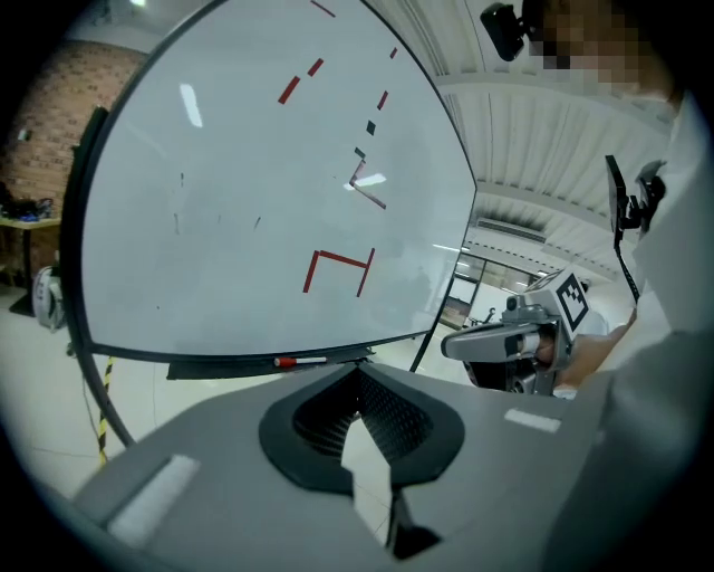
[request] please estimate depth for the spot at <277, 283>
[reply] 270 mm
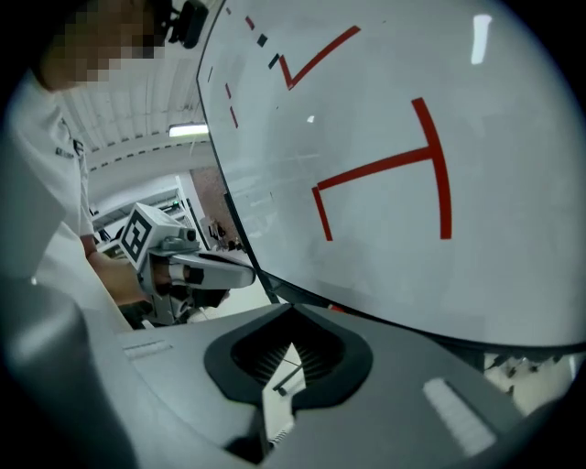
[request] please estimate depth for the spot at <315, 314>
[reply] 91 mm
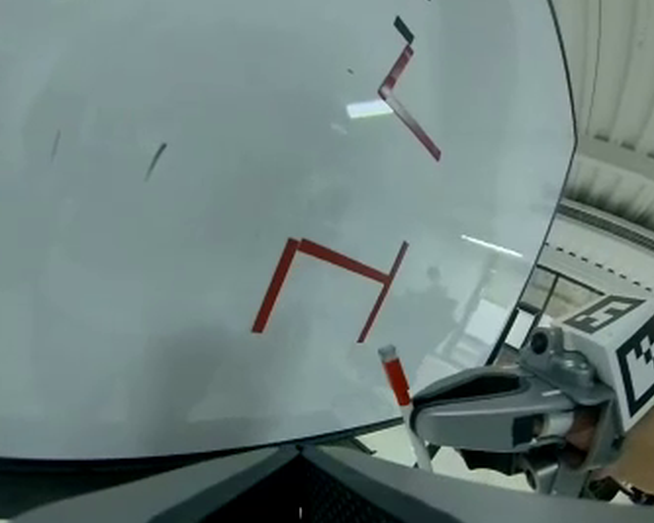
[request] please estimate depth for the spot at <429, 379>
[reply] 525 mm
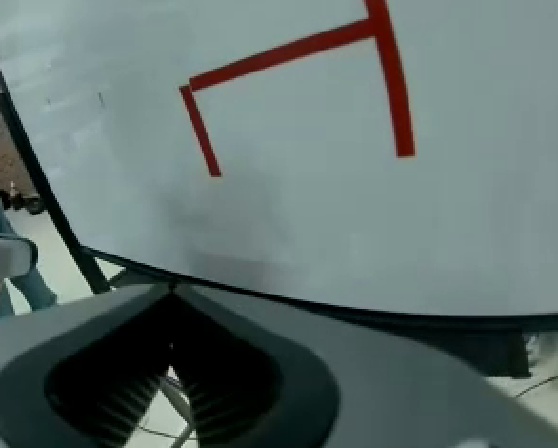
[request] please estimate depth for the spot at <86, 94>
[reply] 232 mm
